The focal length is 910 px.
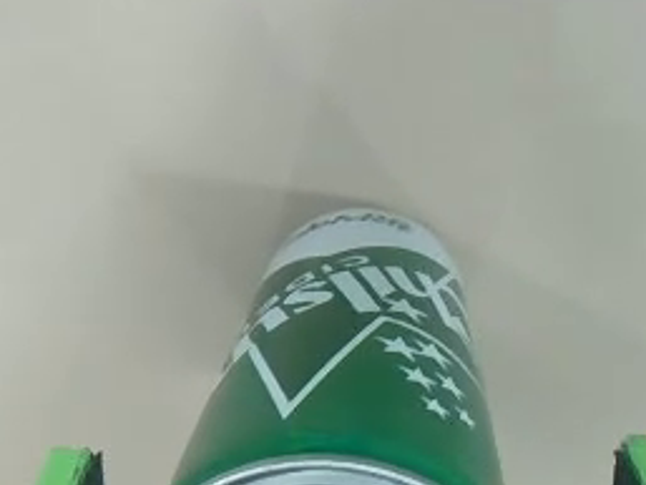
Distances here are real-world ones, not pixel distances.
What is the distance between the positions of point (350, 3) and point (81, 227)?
0.092 metres

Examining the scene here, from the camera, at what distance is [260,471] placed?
109 millimetres

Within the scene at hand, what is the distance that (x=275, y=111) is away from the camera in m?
0.227

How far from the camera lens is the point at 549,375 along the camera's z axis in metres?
0.241

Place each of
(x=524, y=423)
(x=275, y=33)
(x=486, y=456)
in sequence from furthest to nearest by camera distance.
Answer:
(x=524, y=423)
(x=275, y=33)
(x=486, y=456)

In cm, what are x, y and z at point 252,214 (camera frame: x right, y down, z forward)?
(-1.8, -0.7, 23.5)

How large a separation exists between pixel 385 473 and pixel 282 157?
0.132 meters

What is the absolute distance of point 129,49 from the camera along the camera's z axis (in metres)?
0.225

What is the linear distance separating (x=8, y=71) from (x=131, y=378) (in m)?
0.090

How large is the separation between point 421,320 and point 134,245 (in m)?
0.106

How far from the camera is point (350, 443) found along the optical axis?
0.365ft

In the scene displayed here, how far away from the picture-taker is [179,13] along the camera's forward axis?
0.222m

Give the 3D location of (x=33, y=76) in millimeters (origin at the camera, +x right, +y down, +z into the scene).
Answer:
(-76, -43, 228)

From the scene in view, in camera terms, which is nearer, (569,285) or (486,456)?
(486,456)

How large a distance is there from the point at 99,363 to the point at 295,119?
3.46 inches

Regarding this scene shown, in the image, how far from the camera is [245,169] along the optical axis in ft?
0.759

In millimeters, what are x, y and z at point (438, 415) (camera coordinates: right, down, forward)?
(16, 24, 124)

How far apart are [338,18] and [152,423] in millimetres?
123

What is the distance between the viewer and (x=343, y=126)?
22.7 centimetres

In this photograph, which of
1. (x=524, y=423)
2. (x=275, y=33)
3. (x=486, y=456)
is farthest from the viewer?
(x=524, y=423)

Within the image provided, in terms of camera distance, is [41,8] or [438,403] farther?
[41,8]

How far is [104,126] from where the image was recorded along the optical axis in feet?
0.757

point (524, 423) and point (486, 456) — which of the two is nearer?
point (486, 456)
